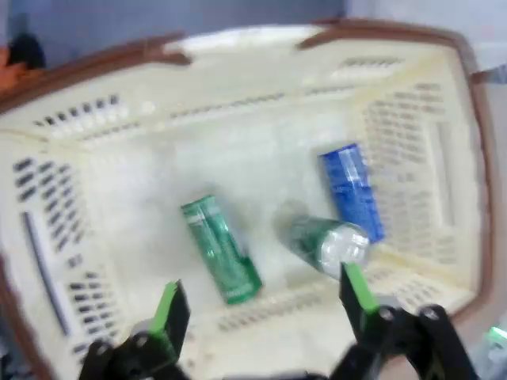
Q1. To help someone find the blue can at (353, 189), should I tell them to look right of the green can at (220, 249) in the image? Answer in JSON.
A1. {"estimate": "yes"}

Q2. If this photo were rotated a full 360 degrees, would the green can at (220, 249) end up to the left or right of the blue can at (353, 189)? Answer in JSON.
A2. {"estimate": "left"}

Q3. Using screen coordinates where y increases downward, is the dy needed to move a cursor from the green can at (220, 249) to the blue can at (353, 189) negative or positive? Answer in JSON.
A3. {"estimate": "negative"}

